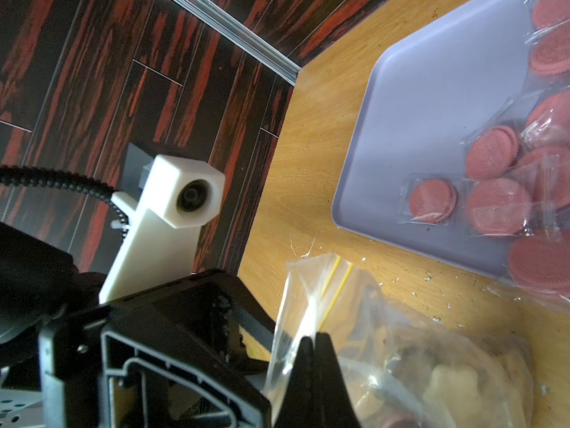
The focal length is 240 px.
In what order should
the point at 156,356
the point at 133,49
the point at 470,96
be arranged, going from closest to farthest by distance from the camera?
1. the point at 156,356
2. the point at 470,96
3. the point at 133,49

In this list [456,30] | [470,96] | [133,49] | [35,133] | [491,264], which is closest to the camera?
[491,264]

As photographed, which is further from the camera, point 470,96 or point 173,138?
point 173,138

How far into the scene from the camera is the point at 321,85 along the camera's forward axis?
1.820 ft

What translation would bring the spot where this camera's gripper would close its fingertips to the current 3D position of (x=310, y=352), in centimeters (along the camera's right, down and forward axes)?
(-0.1, -0.6, -1.4)

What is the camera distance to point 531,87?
7.06 inches

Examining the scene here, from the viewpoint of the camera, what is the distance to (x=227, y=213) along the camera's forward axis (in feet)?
2.530

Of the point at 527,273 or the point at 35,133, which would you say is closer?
the point at 527,273

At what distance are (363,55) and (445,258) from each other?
38.5cm

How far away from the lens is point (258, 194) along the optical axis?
31.70 inches

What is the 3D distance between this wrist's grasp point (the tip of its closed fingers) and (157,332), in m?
0.065

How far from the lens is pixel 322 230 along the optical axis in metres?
0.405

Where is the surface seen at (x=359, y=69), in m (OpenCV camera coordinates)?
(0.141, -0.251, 0.432)

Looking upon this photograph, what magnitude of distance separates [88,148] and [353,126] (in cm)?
62.4

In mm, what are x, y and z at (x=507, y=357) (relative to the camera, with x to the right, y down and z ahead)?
(162, 97, 158)

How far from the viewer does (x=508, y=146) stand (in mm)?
175

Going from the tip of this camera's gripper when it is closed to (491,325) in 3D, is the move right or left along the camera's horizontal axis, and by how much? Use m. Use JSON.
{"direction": "right", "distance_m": 0.152}

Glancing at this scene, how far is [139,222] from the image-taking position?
12.8cm

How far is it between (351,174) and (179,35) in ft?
2.033

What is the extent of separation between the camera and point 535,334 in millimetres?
150

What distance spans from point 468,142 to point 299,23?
0.548 metres

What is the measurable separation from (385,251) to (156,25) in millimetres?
757

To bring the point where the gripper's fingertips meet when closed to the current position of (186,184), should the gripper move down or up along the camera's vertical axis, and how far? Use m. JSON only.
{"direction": "up", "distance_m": 0.063}

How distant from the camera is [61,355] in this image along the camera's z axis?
110 millimetres

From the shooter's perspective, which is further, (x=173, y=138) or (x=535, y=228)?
(x=173, y=138)

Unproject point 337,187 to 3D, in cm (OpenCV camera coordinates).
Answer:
(8.6, -4.0, 37.4)

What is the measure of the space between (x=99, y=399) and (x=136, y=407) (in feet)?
0.057
